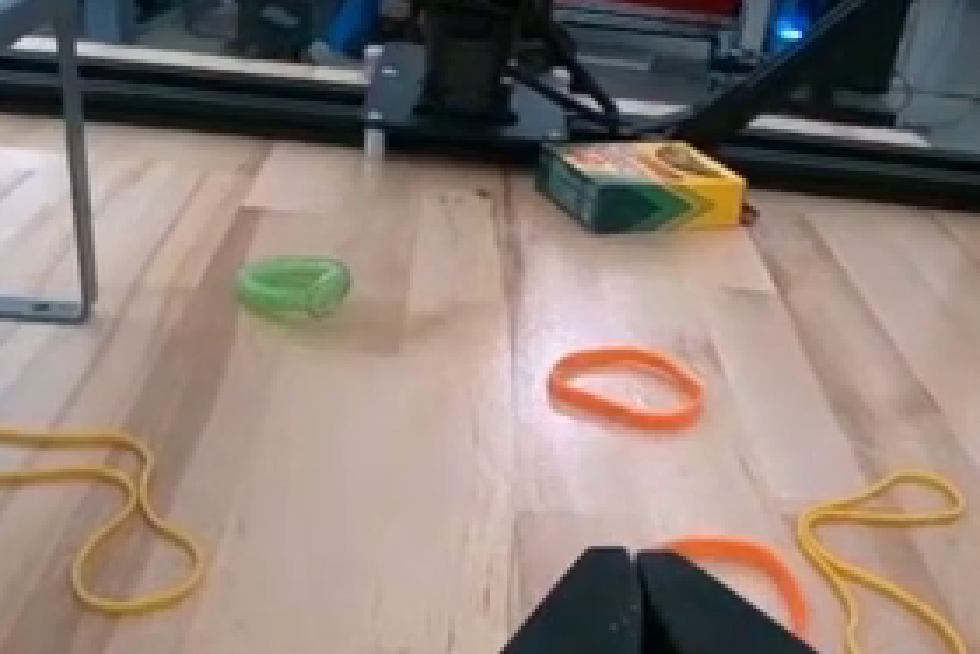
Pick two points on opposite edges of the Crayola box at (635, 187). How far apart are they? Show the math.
Physical span ≈ 11.2 cm
Edges: (544, 191), (743, 183)
Apparent span = √((743 − 544)² + (191 − 183)²) = 199 px
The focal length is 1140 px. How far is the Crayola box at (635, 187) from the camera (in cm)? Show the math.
Distance = focal length × physical span ÷ apparent span = 1140 × 11.2 ÷ 199 = 64.2 cm
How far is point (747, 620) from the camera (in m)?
0.087
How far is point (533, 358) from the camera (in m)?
0.481
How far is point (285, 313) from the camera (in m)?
0.489
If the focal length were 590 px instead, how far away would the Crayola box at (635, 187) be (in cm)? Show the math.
Distance = focal length × physical span ÷ apparent span = 590 × 11.2 ÷ 199 = 33.2 cm
